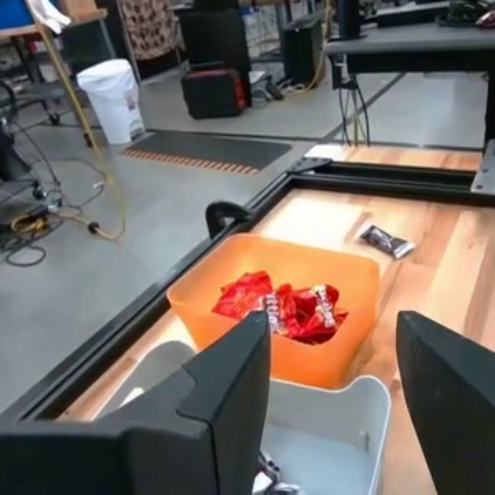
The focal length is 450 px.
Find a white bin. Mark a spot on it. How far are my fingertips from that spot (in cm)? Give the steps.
Where the fingertips would meet: at (335, 329), depth ≈ 11.0 cm
White bin: at (107, 83), depth ≈ 363.2 cm
Ahead = object depth - fingertip depth = 363.2 - 11.0 = 352.2 cm
Right of the fingertips ≈ -153.6 cm
Down from the fingertips ≈ -140.2 cm
Distance = √(ahead² + right² + down²) = √(352.2² + (-153.6)² + (-140.2)²) = 409.0 cm
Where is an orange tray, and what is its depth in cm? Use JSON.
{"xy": [297, 266], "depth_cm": 48.7}
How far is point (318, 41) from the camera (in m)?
4.84
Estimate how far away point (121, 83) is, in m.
3.69
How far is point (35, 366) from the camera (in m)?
1.77
